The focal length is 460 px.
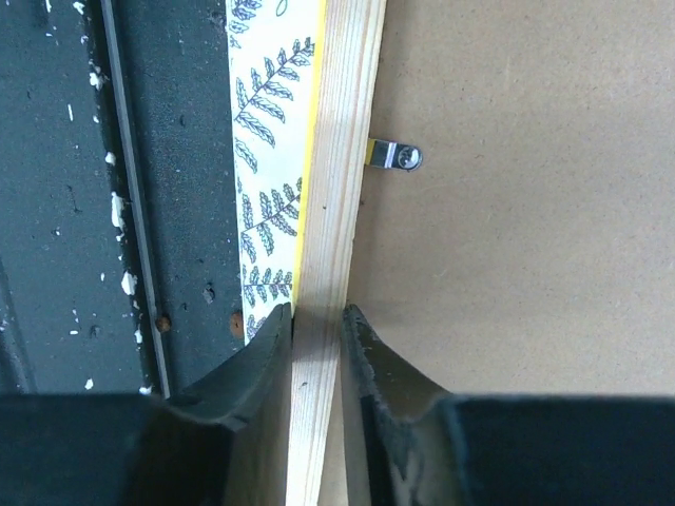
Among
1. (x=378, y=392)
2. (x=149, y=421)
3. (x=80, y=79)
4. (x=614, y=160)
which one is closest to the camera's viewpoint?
(x=149, y=421)

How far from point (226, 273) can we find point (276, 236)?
22 millimetres

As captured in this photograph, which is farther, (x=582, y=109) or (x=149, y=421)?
(x=582, y=109)

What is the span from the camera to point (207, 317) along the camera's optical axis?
159mm

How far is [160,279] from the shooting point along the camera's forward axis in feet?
0.50

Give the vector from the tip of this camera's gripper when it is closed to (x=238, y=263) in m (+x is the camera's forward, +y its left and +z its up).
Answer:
(0.005, 0.027, 0.017)

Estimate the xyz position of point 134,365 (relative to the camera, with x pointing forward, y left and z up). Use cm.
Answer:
(16.0, 7.3, -4.0)

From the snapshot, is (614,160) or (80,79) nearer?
(80,79)

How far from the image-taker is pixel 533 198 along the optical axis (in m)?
0.15

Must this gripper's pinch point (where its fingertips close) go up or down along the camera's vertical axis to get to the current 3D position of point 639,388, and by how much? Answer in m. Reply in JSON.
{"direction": "down", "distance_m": 0.034}

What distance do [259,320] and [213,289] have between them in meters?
0.02

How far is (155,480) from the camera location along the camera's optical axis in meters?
0.04

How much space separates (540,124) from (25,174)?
0.518 ft

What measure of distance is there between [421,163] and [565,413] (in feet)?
0.38

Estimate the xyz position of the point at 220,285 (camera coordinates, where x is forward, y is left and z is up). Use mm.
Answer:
(156, 40, -11)

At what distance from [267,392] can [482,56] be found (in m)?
0.11

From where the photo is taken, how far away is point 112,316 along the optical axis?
0.15 meters

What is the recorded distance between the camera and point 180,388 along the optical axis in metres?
0.17

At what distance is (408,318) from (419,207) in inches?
1.60

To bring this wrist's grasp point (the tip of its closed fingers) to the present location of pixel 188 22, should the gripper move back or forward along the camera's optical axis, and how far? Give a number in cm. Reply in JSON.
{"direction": "back", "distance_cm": 2.2}

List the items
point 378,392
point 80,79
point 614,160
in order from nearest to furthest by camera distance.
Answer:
point 378,392, point 80,79, point 614,160

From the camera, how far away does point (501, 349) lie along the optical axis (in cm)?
17.1

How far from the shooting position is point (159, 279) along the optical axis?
6.00 inches

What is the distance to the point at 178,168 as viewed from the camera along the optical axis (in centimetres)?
14.1

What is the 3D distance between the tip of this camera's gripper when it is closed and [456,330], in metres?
0.05

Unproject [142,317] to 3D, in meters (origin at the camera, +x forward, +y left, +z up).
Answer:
(0.155, 0.068, -0.023)

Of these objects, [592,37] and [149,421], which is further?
[592,37]
